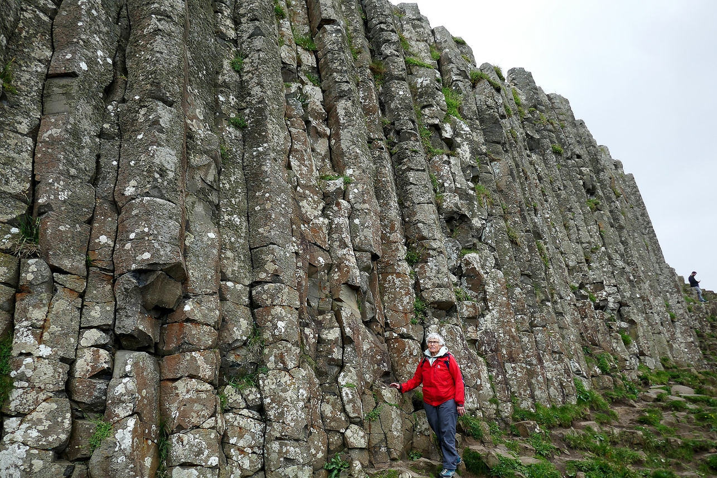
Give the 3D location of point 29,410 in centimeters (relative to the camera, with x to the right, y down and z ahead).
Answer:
(-447, 233, 582)

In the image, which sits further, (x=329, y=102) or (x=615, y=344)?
(x=615, y=344)

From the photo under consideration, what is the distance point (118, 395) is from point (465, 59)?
79.3 feet

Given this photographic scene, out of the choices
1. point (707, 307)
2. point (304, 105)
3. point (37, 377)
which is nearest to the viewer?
point (37, 377)

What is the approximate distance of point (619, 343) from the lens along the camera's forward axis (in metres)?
23.2

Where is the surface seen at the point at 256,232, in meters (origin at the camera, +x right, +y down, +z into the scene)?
(-2.29, -0.14, 9.57)

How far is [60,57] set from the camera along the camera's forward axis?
787cm

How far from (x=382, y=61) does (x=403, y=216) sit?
25.0 feet

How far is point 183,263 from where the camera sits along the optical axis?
7.50 metres

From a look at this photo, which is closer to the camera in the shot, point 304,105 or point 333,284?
point 333,284

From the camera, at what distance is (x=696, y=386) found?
69.5 ft

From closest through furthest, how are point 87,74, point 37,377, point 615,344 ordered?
point 37,377
point 87,74
point 615,344

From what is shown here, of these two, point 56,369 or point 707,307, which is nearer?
point 56,369

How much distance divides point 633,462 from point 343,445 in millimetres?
8567

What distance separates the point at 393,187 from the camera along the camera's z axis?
1445 cm

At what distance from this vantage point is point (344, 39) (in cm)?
1519

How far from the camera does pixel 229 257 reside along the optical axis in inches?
356

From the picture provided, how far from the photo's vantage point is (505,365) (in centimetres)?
1496

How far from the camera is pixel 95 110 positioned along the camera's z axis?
808 centimetres

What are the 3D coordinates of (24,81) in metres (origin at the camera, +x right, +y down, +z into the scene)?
(-5.86, -2.77, 7.51)

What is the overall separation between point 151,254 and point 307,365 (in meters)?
3.78

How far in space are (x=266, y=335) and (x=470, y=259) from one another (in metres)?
8.89

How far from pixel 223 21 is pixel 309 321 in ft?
28.0
